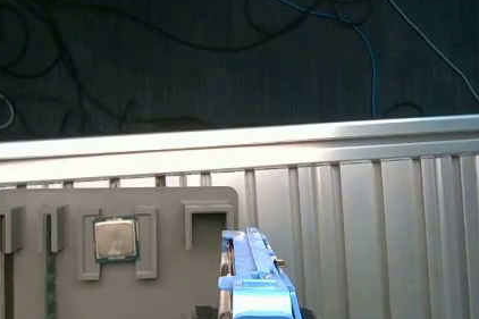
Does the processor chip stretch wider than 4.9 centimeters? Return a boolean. False
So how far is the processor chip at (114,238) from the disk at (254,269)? 24.0 centimeters
